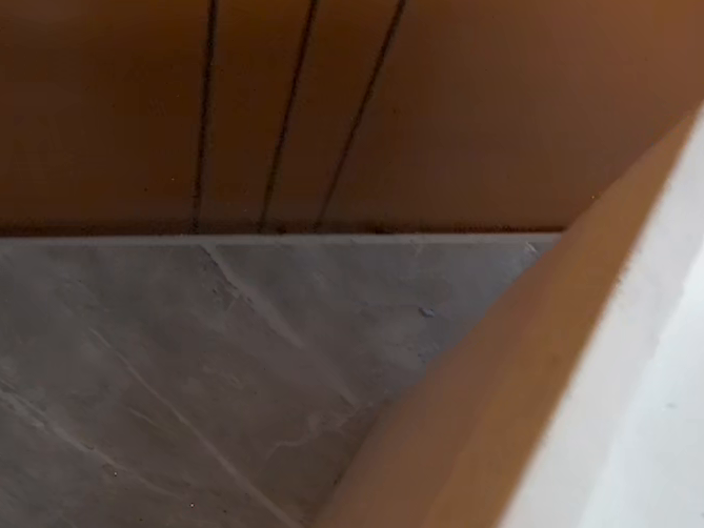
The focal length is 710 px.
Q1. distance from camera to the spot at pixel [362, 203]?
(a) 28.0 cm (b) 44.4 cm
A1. b

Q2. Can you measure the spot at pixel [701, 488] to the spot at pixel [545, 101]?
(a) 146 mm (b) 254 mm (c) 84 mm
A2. b

